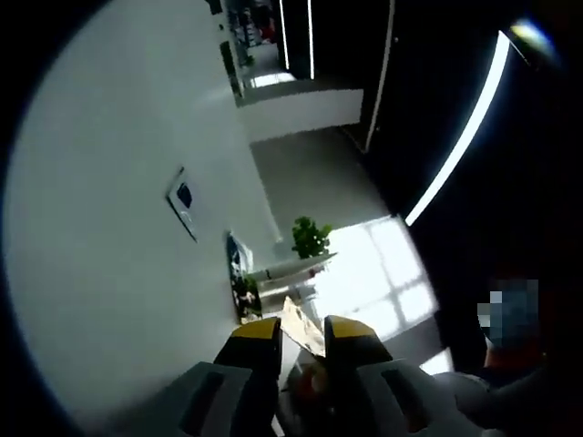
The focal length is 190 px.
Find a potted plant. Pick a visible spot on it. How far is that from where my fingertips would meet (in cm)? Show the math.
Where the fingertips would meet: at (296, 303), depth ≈ 12.4 cm
Potted plant: at (312, 241), depth ≈ 116.6 cm
Ahead = object depth - fingertip depth = 116.6 - 12.4 = 104.2 cm
Right of the fingertips ≈ 7.7 cm
Down from the fingertips ≈ 2.4 cm
Total distance = sqrt(ahead^2 + right^2 + down^2) = sqrt(104.2^2 + 7.7^2 + 2.4^2) = 104.5 cm
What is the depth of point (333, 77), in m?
2.46
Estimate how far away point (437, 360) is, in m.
1.82
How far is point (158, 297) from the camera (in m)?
0.10
